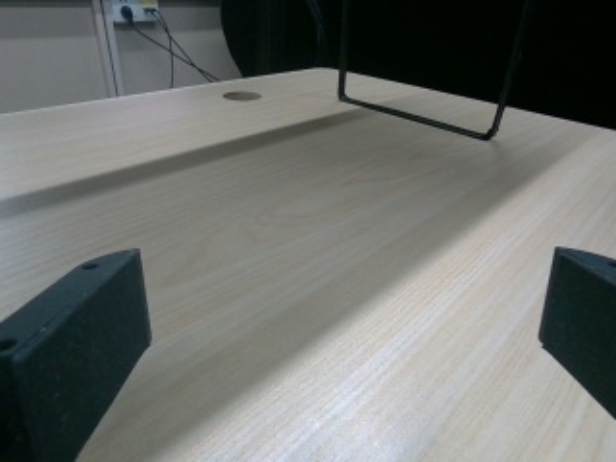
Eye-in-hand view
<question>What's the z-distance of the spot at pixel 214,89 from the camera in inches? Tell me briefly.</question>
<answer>I'd say 19.6 in.</answer>
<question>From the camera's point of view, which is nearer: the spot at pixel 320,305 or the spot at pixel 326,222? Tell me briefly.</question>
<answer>Closer: the spot at pixel 320,305</answer>
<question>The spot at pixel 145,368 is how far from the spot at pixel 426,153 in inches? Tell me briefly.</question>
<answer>Somewhere around 10.8 in.</answer>
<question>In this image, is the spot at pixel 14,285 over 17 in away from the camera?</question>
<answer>No</answer>
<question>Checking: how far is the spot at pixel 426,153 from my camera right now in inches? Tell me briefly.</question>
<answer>13.4 in from the camera.</answer>
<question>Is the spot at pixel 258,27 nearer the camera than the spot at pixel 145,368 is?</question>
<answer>No</answer>
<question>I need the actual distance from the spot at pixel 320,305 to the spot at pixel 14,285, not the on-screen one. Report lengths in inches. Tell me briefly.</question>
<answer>Somewhere around 5.1 in.</answer>
